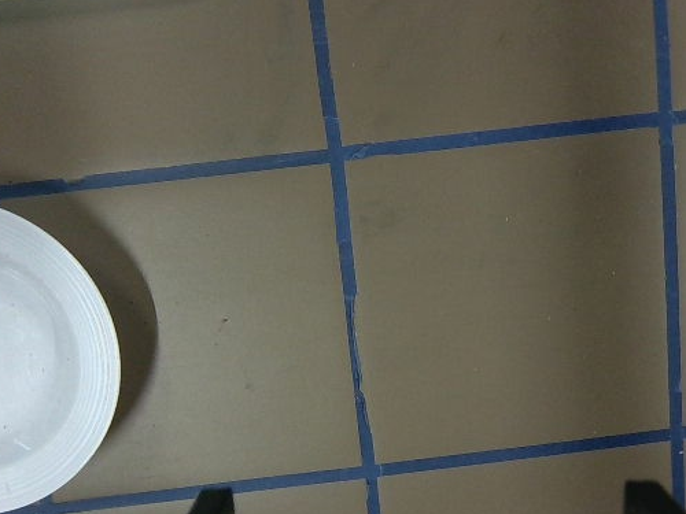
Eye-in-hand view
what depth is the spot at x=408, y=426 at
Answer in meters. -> 0.479m
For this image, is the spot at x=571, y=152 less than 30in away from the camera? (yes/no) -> Yes
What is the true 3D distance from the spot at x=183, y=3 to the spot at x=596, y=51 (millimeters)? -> 287mm
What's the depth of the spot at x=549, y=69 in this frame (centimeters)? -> 44.4cm
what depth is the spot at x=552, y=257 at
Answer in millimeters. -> 461mm
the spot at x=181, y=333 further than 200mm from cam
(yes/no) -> Yes
